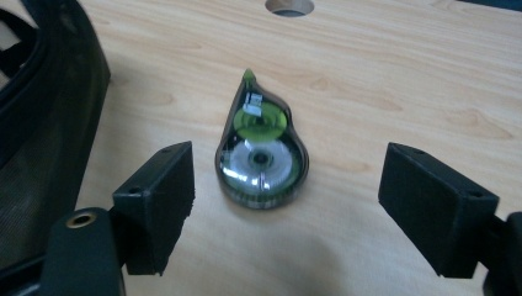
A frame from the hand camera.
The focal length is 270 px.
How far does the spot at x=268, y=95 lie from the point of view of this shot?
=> About 169 mm from the camera.
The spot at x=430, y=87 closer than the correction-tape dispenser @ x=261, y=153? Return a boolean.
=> False
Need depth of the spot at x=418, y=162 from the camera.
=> I'd estimate 81 mm.
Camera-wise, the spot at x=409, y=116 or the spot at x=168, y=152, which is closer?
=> The nearer one is the spot at x=168, y=152.
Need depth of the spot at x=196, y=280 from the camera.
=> I'd say 118 mm.
